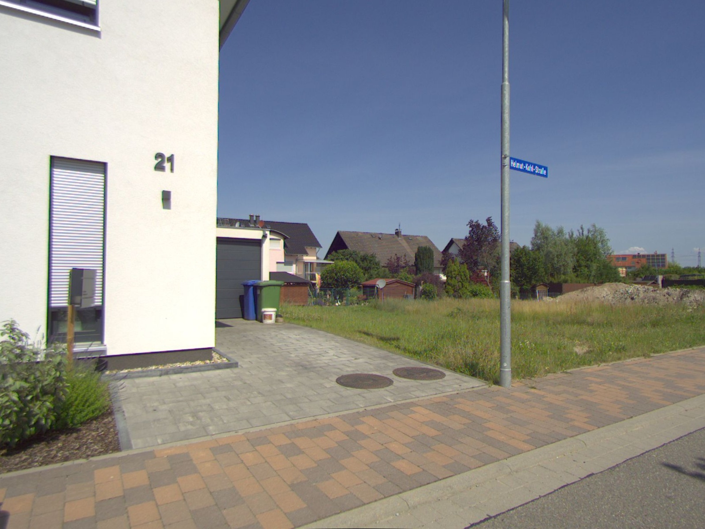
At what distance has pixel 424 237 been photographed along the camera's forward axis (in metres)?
72.2

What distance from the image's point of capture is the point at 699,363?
6.96 meters

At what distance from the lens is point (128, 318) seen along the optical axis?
573cm

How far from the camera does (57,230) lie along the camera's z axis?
543 centimetres

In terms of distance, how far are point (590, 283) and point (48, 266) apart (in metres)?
53.4

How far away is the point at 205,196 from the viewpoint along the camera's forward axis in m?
6.24

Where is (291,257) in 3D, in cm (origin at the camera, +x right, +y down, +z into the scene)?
(-776, -83, 5621)

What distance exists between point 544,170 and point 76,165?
20.4ft

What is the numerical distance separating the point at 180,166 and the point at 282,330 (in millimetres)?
4162

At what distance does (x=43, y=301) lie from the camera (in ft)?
17.3

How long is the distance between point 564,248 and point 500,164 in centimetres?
5595

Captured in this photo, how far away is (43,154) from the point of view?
525 cm

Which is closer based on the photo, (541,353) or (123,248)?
(123,248)

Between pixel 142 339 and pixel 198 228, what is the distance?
5.29 ft

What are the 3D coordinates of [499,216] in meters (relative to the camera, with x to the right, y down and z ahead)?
(1.90, -0.60, 5.57)

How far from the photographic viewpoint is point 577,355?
23.8 ft

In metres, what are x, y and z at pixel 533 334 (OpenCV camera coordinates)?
(3.97, 1.48, 9.41)

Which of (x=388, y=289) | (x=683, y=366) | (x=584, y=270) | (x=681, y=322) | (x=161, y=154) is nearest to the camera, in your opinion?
(x=161, y=154)

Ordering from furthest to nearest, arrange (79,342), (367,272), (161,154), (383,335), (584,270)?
(584,270)
(367,272)
(383,335)
(161,154)
(79,342)

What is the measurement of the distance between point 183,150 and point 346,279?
1354 inches

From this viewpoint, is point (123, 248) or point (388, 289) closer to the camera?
point (123, 248)

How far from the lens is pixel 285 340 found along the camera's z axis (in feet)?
27.0

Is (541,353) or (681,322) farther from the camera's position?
(681,322)
